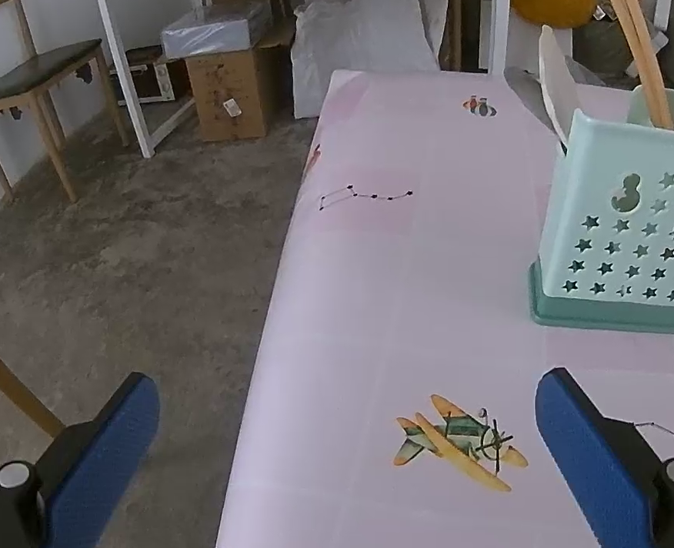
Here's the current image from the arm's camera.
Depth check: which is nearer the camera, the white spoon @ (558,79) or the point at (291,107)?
the white spoon @ (558,79)
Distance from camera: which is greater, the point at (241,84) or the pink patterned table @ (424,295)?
the point at (241,84)
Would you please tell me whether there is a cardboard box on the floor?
Yes, there is a brown cardboard box on the floor.
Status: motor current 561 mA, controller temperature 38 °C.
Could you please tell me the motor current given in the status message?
561 mA
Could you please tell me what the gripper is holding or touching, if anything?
The gripper is open and does not appear to be holding anything.
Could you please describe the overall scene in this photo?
A table with a pale pink patterned cover, including a printed airplane, fills much of the view, and a light green holder with utensils stands on its right side. To the left is a bare grey floor with a dark-seated chair and a cardboard box in the background. Two blue gripper fingers are visible near the bottom of the photo.
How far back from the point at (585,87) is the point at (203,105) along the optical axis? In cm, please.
approx. 86.1 cm
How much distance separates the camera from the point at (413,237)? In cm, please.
approx. 34.7 cm
